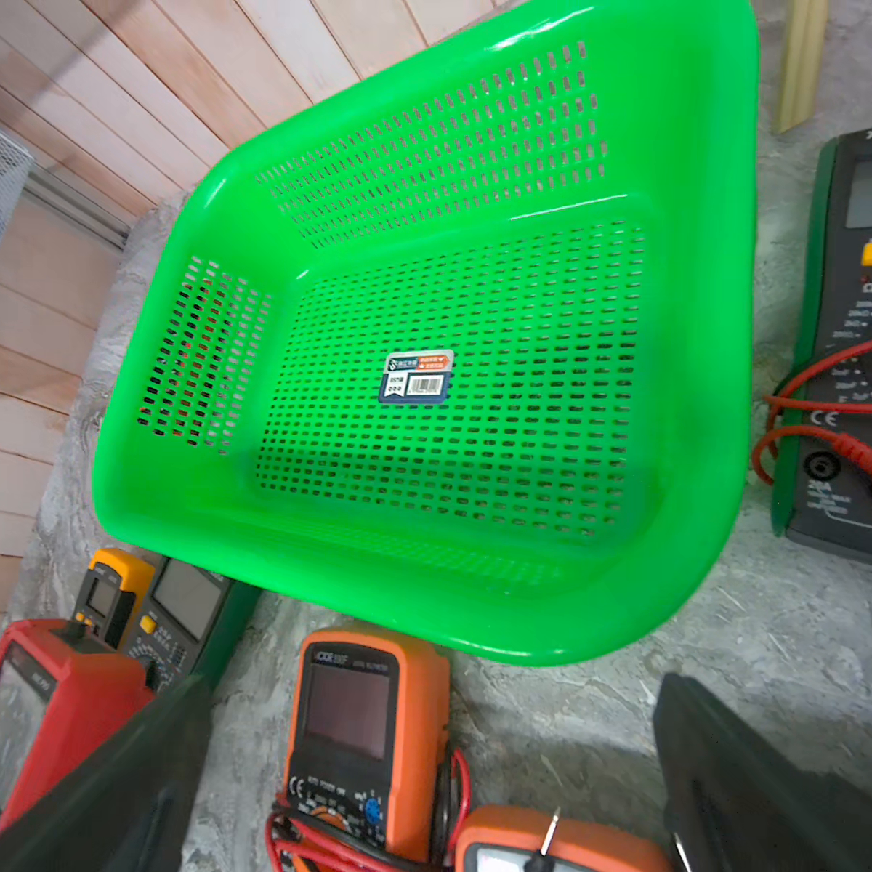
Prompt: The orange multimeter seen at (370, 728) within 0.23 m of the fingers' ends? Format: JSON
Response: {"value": true}

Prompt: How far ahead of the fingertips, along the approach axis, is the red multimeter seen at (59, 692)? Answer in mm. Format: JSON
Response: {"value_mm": 64}

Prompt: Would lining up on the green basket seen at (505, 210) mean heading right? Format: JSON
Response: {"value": true}

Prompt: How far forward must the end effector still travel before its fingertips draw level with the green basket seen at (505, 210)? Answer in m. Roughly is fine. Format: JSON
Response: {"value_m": 0.28}

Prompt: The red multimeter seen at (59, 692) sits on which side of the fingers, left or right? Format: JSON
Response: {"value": "left"}

